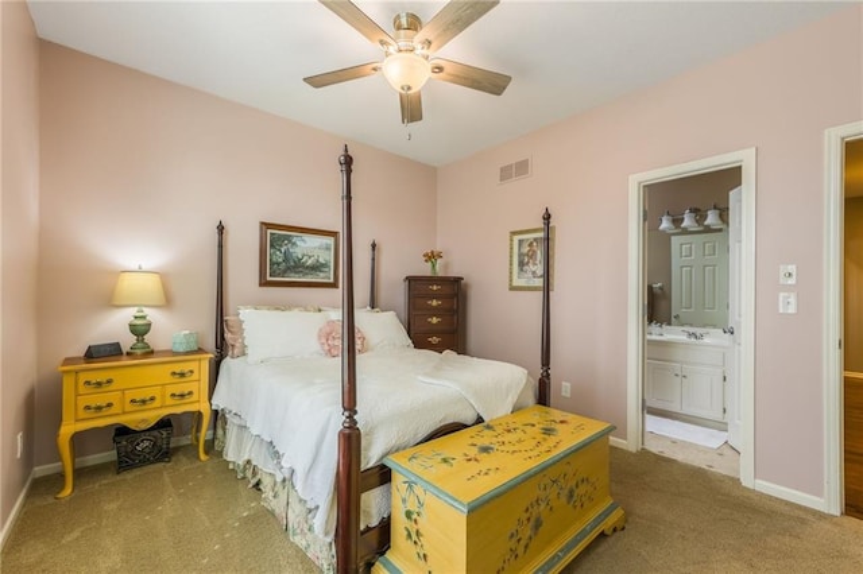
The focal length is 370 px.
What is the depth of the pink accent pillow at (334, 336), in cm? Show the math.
Opposite edges: (317, 338), (366, 338)
Physical size ≈ 38.2 cm
Size in the image = 366 - 317 = 49 px
Distance = focal length × physical size / size in the image = 370 × 38.2 / 49 = 288.4 cm
